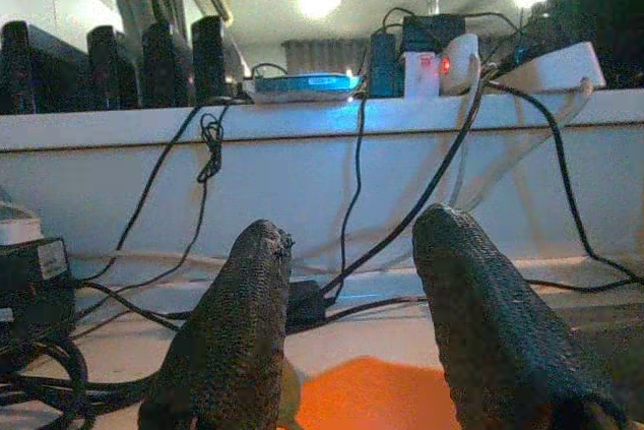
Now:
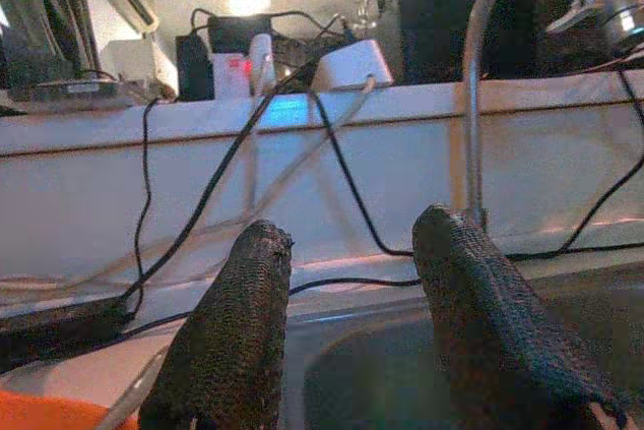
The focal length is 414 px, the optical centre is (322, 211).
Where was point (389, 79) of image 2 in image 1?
[602, 83]
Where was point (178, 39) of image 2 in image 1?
[372, 36]
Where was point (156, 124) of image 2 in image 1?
[371, 117]
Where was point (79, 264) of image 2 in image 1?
hidden
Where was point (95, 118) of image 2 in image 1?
[316, 109]
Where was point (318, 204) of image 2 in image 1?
[508, 204]
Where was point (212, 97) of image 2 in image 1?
[401, 94]
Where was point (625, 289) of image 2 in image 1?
out of view
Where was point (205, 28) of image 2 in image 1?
[397, 27]
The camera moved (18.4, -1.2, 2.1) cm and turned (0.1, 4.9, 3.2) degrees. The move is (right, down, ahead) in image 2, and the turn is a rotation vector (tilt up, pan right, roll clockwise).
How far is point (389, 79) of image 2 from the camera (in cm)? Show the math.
Same point in image 1: (602, 83)
Lens distortion: small
Corrected for the turn = (602, 83) rotated by (-0.1, -4.9, -3.2) degrees = (546, 77)
Shift in x = 546 - 389 = 157 px
Pixels from centre = 546 - 322 = 224 px
Depth = (focal length * move right - pixels from centre * move ahead) / shift = (414 * 18.4 - 224 * 2.1) / 157 = (7617.6 - 470.4) / 157 = 7147.2 / 157 = 45.5 cm
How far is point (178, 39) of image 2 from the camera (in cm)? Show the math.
Same point in image 1: (372, 36)
Lens distortion: small
Corrected for the turn = (372, 36) rotated by (-0.1, -4.9, -3.2) degrees = (327, 36)
Shift in x = 327 - 178 = 149 px
Pixels from centre = 327 - 322 = 5 px
Depth = (focal length * move right - pixels from centre * move ahead) / shift = (414 * 18.4 - 5 * 2.1) / 149 = (7617.6 - 10.5) / 149 = 7607.1 / 149 = 51.1 cm
